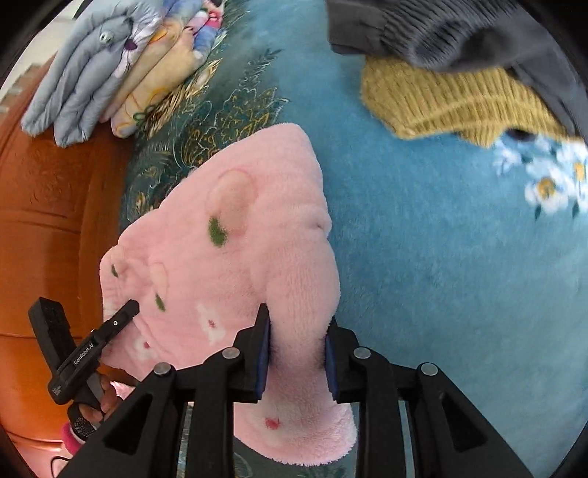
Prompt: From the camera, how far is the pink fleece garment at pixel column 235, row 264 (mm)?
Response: Approximately 130 millimetres.

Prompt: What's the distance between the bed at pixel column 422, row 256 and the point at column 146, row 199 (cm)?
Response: Approximately 46.3 centimetres.

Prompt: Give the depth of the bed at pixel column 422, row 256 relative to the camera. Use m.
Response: Approximately 0.140 metres.

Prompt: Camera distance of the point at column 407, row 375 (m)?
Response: Approximately 0.065 metres.

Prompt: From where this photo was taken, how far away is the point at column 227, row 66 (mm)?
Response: Approximately 308 millimetres.

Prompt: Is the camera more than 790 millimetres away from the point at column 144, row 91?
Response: Nope.

